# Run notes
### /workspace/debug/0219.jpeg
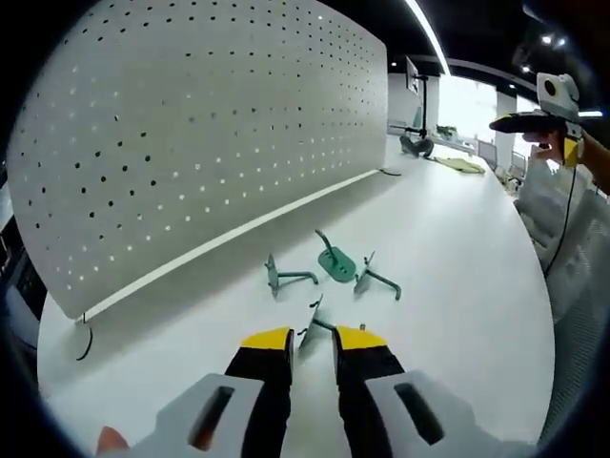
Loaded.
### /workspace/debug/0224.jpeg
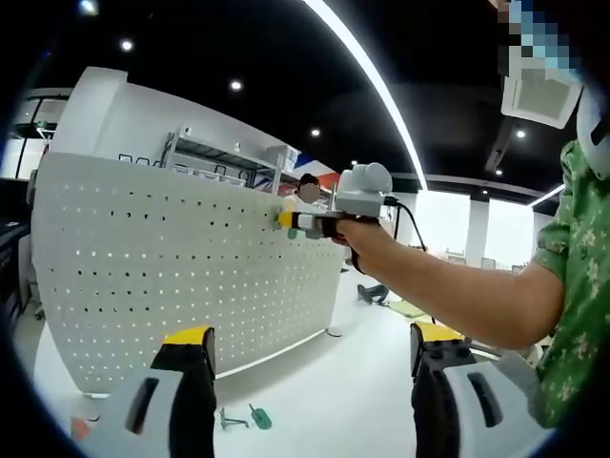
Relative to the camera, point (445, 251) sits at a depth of 466.4 cm.
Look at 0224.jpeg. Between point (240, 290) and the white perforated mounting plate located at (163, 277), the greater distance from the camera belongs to point (240, 290).
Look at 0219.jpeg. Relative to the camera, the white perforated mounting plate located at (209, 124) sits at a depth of 17.0 cm.
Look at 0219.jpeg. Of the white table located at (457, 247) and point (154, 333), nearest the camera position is point (154, 333).
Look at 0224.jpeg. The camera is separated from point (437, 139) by 281.4 cm.
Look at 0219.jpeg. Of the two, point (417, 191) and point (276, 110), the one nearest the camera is point (276, 110).
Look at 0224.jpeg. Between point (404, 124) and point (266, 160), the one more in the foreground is point (404, 124).
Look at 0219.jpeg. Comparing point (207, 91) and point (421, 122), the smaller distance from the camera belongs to point (207, 91).
